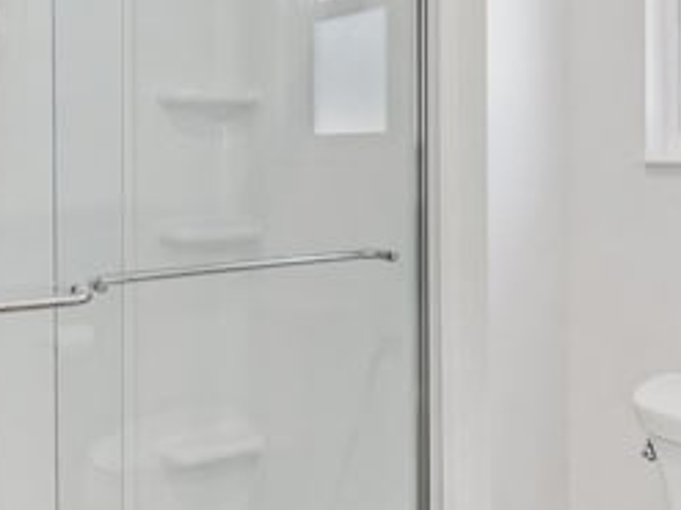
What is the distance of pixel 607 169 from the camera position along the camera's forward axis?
158 cm

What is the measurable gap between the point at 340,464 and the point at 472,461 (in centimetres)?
26

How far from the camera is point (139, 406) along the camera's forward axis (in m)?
1.50

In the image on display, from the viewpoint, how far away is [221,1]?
58.5 inches

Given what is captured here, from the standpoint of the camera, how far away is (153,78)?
1.42 m

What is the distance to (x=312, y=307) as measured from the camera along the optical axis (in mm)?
1654

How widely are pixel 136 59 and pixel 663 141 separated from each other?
0.93 m

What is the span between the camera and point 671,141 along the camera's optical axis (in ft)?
5.00

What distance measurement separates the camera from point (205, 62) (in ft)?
4.87

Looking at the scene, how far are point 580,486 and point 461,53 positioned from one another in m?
0.84

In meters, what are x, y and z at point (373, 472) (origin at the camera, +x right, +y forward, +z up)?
(0.06, 1.70, -0.41)

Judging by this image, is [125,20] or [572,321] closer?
[125,20]

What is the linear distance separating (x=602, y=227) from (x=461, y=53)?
41cm

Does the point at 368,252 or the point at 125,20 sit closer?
the point at 125,20

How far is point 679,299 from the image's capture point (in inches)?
59.0

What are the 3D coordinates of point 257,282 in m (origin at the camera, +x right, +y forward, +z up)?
(-0.16, 1.62, -0.05)

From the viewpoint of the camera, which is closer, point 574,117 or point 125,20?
point 125,20

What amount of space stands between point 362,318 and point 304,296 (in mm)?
122

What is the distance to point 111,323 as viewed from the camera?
4.72 ft

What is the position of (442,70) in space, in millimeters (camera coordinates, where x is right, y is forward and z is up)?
(187, 1582, 351)

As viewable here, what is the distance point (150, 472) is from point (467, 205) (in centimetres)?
74
